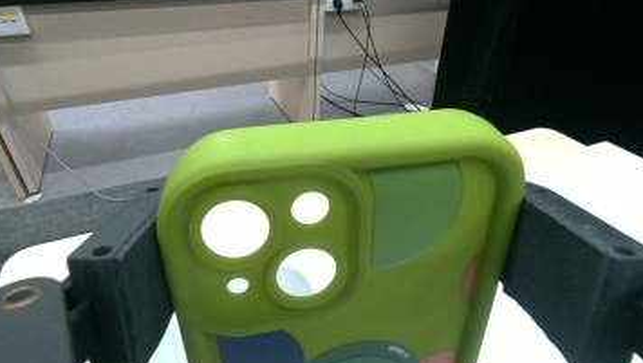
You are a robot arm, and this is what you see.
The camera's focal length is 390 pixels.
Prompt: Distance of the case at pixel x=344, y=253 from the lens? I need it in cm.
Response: 7.5

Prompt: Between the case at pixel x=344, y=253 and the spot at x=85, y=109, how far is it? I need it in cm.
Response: 248.2

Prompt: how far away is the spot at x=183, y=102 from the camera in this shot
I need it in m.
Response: 2.257

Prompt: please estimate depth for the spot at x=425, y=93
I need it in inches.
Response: 93.6

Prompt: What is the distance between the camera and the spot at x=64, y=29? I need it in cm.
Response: 125.9

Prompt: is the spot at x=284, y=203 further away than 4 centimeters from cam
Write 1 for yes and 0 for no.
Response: 1

